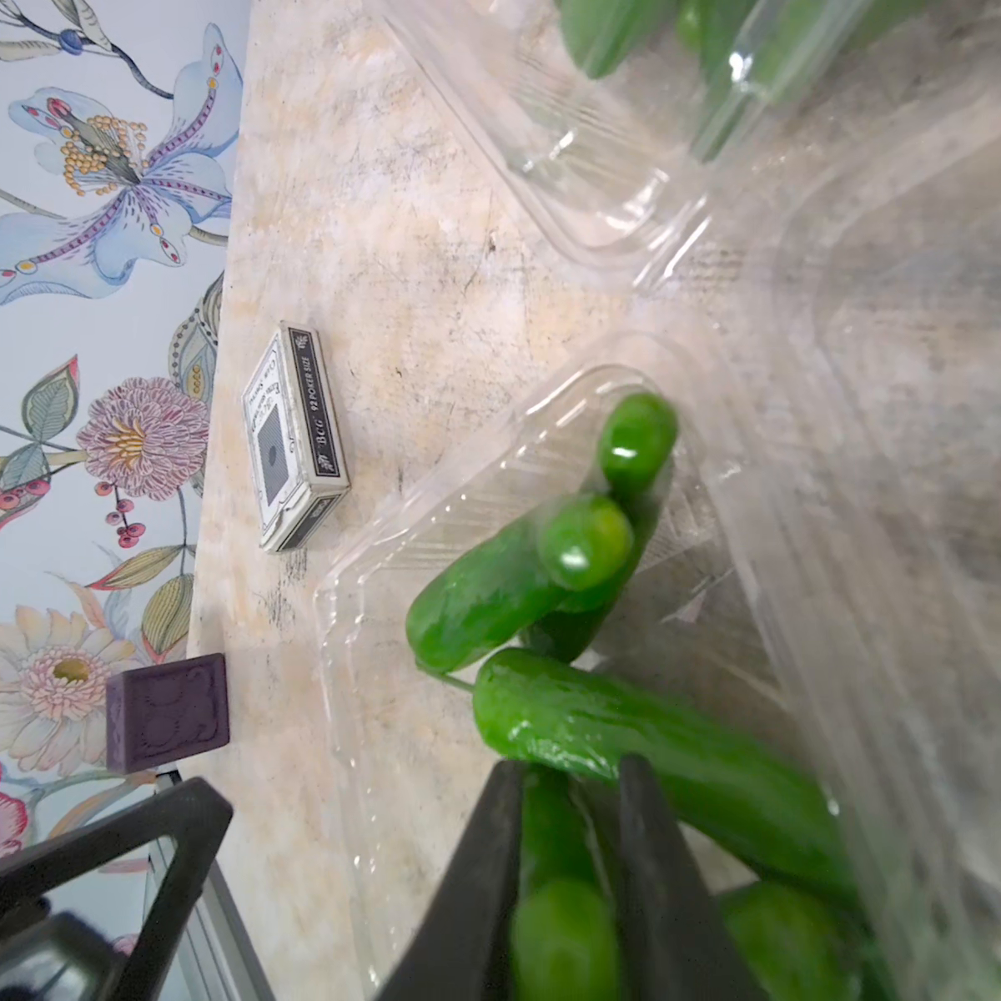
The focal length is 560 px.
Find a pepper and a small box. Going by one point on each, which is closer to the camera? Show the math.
Pepper: pixel (557, 717), depth ≈ 10.9 cm
Small box: pixel (290, 419), depth ≈ 25.7 cm
Compare the depths: 10.9 < 25.7
Closer: pepper
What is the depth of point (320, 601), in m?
0.274
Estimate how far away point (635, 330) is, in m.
0.153
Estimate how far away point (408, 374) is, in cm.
22.9
